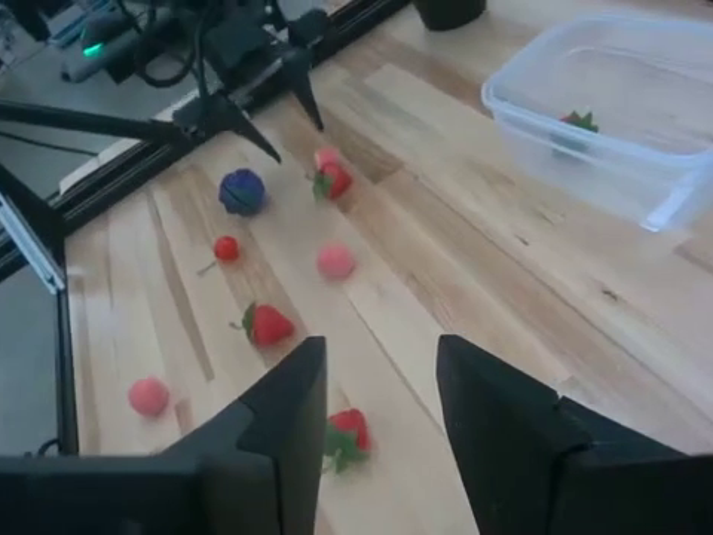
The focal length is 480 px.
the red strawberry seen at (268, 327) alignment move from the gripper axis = 6.9 cm to the left and 13.0 cm down
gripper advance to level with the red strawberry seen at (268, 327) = 26.3 cm
